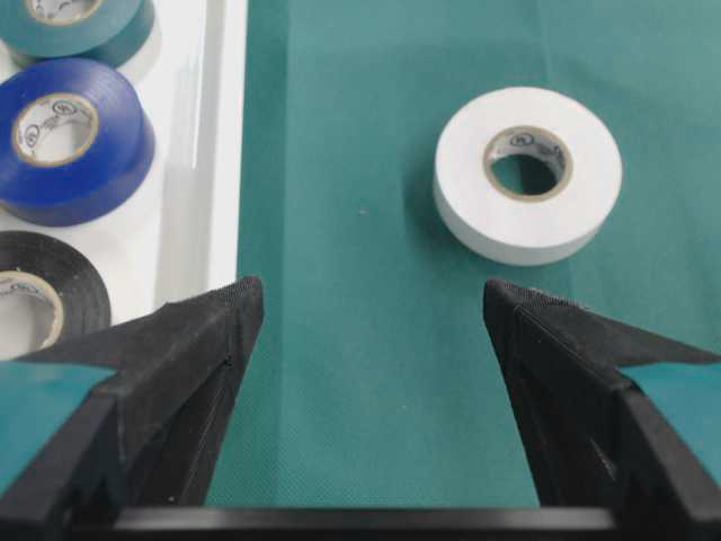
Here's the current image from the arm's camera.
Which one's nearer, the spot at pixel (569, 228) or the spot at pixel (451, 100)?
=> The spot at pixel (569, 228)
The spot at pixel (482, 497) and the spot at pixel (279, 116): which of them is farther from the lens?
=> The spot at pixel (279, 116)
Measure the spot at pixel (451, 100) to the spot at pixel (64, 68), straight line.
=> 175 mm
Report the depth value at the spot at pixel (329, 222).
=> 307 mm
distance from camera to the spot at pixel (397, 293)?
=> 294 mm
